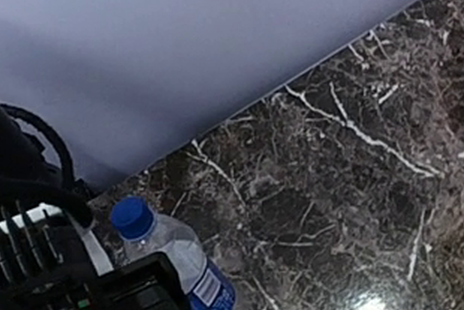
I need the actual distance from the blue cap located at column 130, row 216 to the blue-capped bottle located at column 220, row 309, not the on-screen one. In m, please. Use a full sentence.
A string stretched from the blue cap located at column 130, row 216 to the blue-capped bottle located at column 220, row 309 would measure 0.146 meters.

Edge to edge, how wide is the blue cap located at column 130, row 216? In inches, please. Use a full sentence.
To grasp the blue cap located at column 130, row 216, the gripper must open about 1.2 inches.

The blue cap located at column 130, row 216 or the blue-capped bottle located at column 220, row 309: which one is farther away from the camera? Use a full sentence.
Looking at the blue cap located at column 130, row 216 and the blue-capped bottle located at column 220, row 309, the one further back is the blue-capped bottle.

